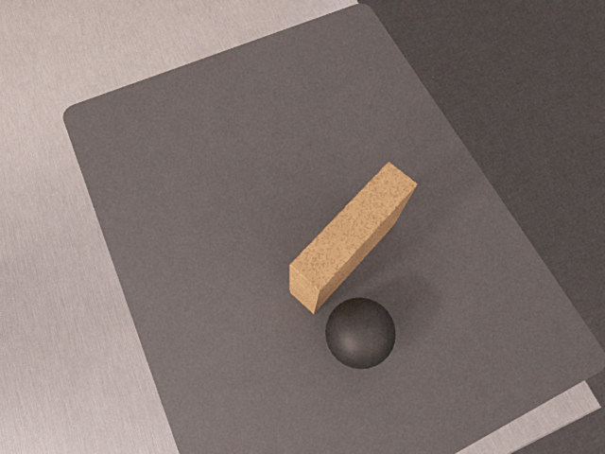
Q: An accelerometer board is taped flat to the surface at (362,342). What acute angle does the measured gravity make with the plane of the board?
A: 66 degrees
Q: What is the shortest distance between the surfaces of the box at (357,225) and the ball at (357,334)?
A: 0.014 metres
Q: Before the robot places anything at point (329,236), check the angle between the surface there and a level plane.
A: 0 degrees
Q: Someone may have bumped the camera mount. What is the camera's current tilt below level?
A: 69 degrees
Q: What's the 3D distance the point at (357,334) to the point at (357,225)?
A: 0.096 metres
